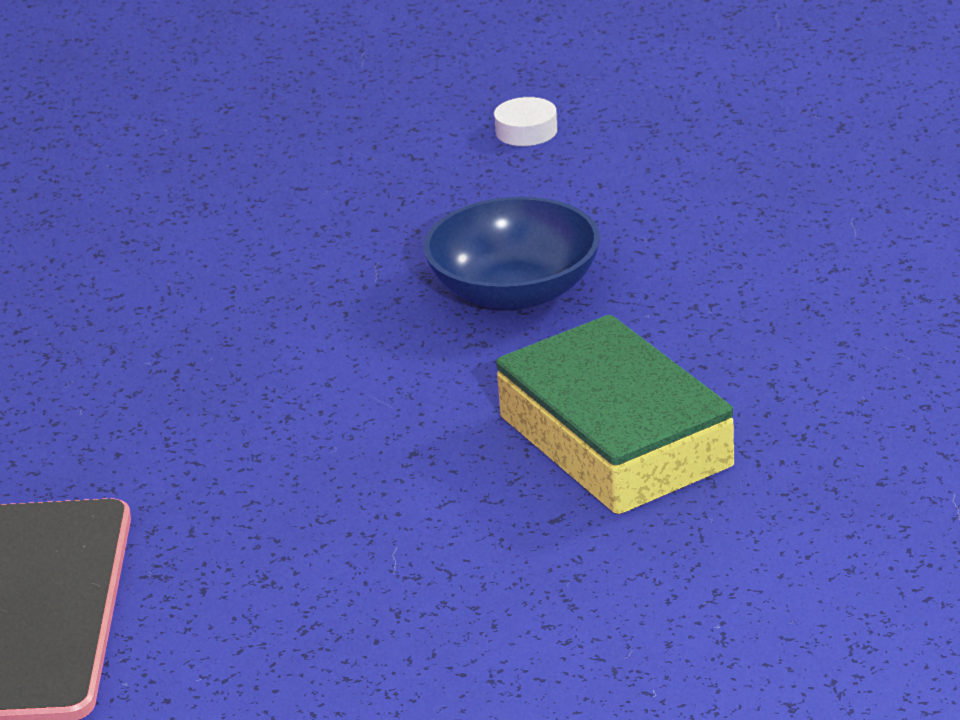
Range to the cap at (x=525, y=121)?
4.9 ft
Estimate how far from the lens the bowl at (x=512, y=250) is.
4.6 ft
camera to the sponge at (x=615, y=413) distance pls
4.0 ft
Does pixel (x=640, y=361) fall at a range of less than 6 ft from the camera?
Yes
